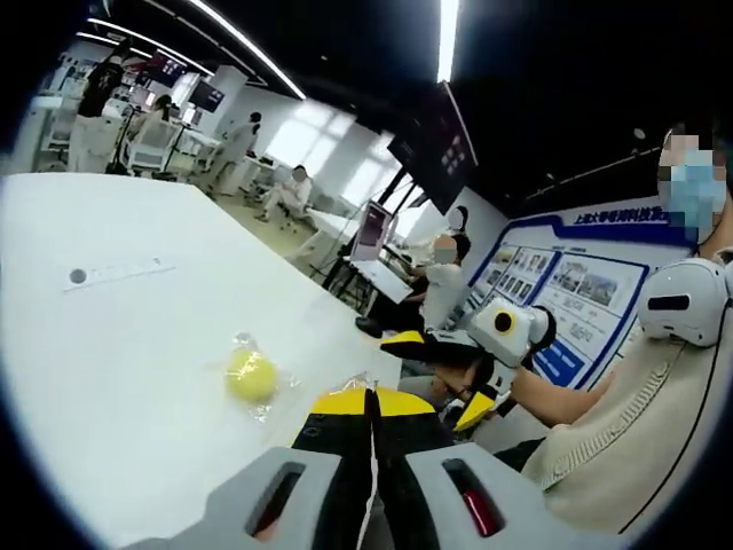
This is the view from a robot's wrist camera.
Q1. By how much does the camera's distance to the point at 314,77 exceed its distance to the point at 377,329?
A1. From the viewpoint, the point at 314,77 is farther than the point at 377,329 by approximately 2.76m.

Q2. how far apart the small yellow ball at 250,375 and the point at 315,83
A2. Measured point to point, the small yellow ball at 250,375 and the point at 315,83 are 5.23m apart.

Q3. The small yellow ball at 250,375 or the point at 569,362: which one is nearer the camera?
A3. Comparing how far the small yellow ball at 250,375 and the point at 569,362 are from the camera, the nearer is the small yellow ball at 250,375.

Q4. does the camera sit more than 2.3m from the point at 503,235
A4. yes

